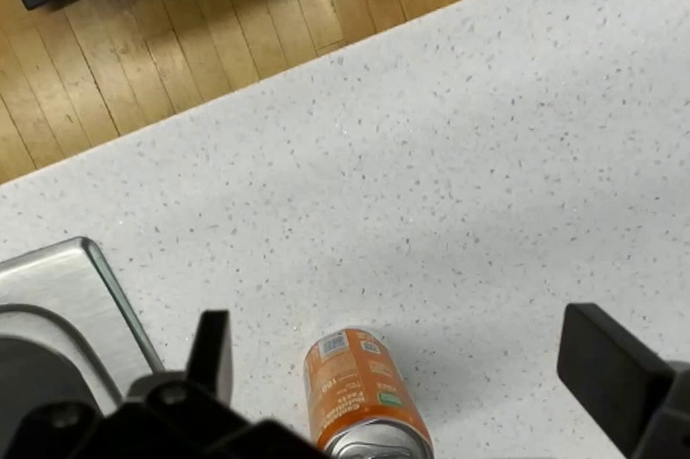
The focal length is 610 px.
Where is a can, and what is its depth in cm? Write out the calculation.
Location: (354, 381)
Edge pixels: (311, 431), (405, 385)
Size in the image = sqrt((405 - 311)^2 + (431 - 385)^2) = 105 px
Real size ≈ 5.4 cm
Depth = focal length * real size / size in the image = 610 * 5.4 / 105 = 31.4 cm
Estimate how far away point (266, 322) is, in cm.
37.3
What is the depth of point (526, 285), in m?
0.373
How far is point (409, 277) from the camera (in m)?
0.369
